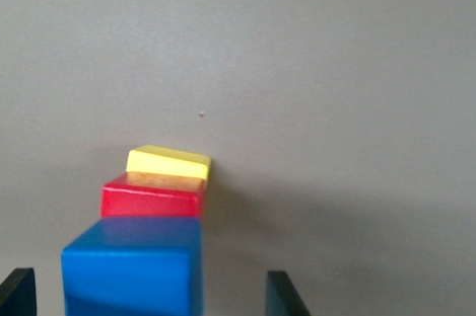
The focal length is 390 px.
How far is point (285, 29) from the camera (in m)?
0.274
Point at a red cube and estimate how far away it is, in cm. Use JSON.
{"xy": [150, 196], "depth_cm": 19.0}
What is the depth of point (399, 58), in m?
0.267
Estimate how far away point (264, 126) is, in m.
0.280
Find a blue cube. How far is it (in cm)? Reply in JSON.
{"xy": [132, 307], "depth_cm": 13.5}
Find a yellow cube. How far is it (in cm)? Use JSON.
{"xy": [167, 161], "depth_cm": 24.4}
